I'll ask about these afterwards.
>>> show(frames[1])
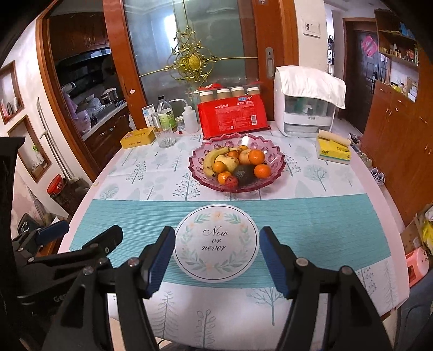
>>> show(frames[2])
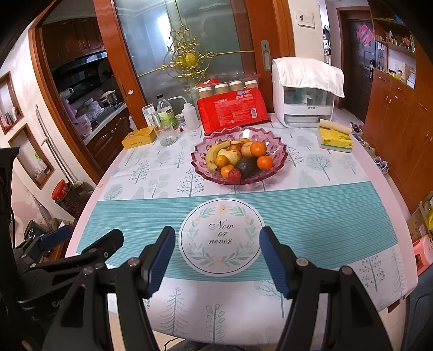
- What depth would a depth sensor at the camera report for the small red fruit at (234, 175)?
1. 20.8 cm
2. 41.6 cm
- 2
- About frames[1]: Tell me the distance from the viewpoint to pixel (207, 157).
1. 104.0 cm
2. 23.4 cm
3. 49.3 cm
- 3
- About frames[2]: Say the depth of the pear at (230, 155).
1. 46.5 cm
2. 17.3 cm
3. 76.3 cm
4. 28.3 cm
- 1
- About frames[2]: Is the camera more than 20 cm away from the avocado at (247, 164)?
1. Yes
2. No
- 1
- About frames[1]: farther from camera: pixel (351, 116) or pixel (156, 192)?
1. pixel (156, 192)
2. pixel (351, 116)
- 2
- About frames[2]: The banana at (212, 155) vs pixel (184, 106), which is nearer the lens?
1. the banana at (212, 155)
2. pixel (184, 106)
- 1
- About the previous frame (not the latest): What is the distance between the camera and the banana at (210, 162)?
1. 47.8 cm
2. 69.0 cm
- 1
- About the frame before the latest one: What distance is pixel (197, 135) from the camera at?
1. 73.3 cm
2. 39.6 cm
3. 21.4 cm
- 1
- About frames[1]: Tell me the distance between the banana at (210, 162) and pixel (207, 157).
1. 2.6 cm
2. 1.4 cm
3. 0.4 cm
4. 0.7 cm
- 1
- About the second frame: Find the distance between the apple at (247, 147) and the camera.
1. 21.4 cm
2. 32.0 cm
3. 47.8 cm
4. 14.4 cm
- 3
